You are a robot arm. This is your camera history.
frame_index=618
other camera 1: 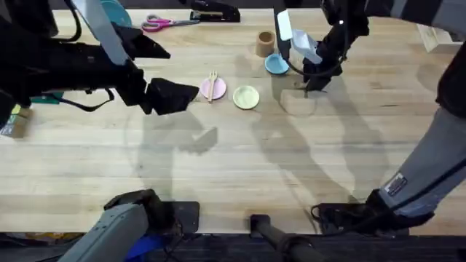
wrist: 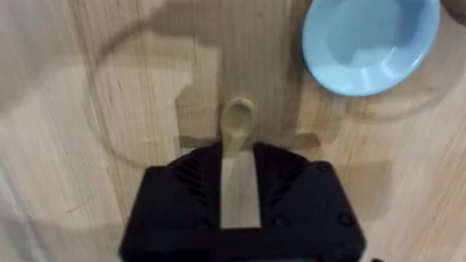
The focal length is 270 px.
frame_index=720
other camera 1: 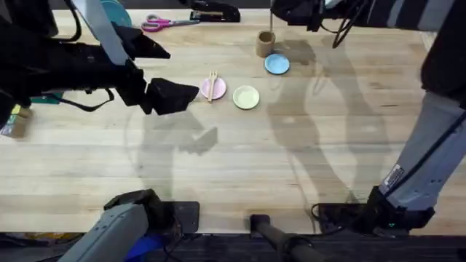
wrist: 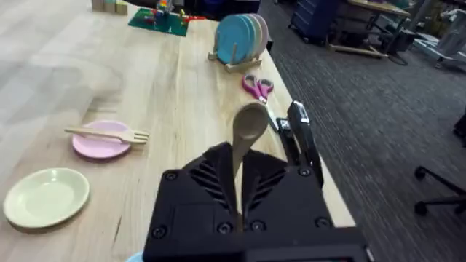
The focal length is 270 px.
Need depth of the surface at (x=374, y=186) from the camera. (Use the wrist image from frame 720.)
Depth: 170.9 centimetres.

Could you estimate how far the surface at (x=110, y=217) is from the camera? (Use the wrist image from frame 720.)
Its depth is about 30.7 centimetres.

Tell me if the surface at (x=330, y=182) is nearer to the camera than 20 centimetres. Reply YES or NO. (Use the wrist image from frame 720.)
NO

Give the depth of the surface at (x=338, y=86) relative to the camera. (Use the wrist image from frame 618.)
Around 17.4 centimetres.

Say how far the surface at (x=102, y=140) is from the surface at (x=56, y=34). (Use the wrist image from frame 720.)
I'd say 39.0 centimetres.

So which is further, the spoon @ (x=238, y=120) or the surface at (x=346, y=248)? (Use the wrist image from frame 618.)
It would be the spoon @ (x=238, y=120).

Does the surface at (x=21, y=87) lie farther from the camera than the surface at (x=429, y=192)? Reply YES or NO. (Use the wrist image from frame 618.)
NO

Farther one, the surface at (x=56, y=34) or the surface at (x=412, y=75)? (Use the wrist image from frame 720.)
It would be the surface at (x=412, y=75).

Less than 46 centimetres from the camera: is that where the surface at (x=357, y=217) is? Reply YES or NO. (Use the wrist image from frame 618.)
YES

